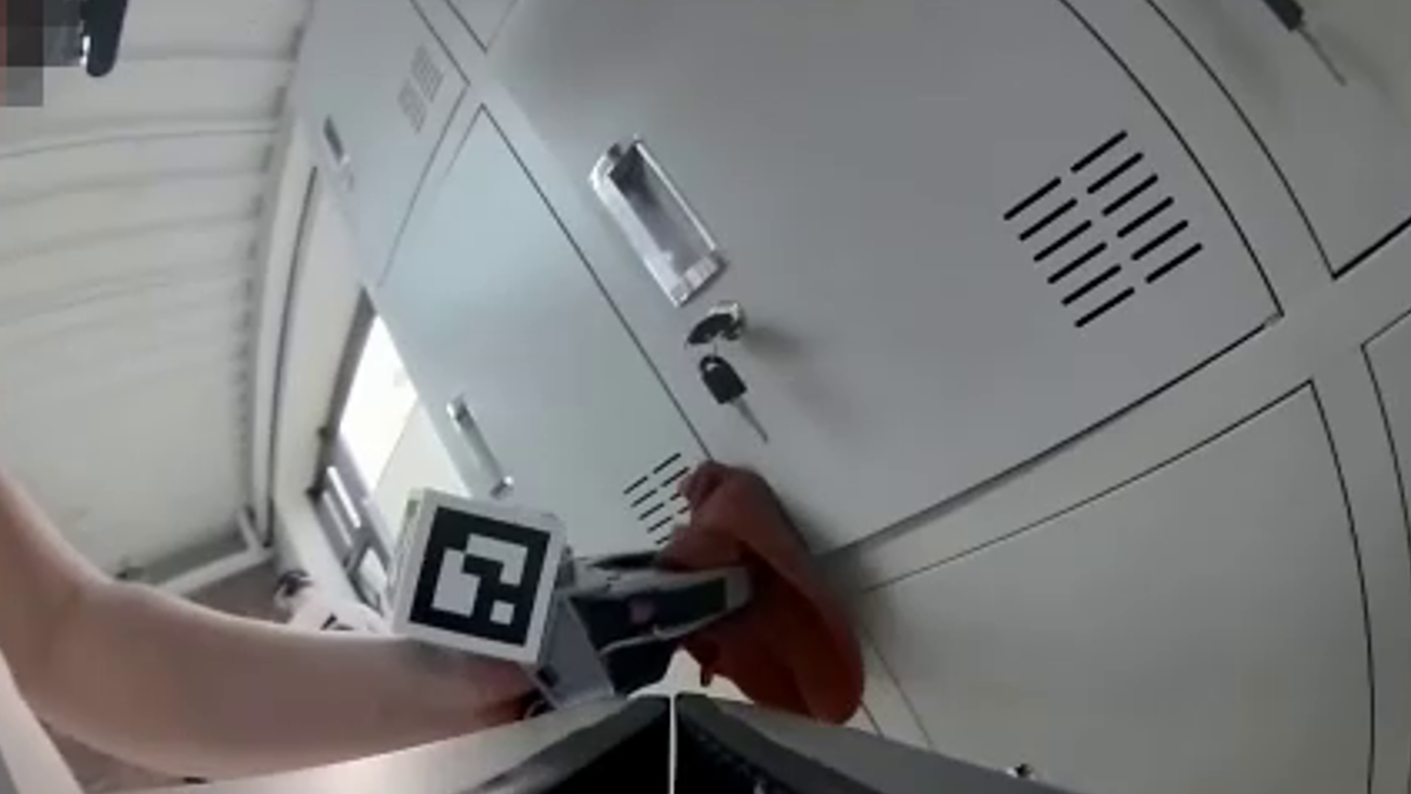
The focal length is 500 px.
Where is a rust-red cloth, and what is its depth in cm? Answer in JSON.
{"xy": [792, 652], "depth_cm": 26.3}
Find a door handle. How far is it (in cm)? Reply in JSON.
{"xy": [458, 408], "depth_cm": 46.7}
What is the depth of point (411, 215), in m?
0.436
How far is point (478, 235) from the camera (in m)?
0.384
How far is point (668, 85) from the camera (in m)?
0.252
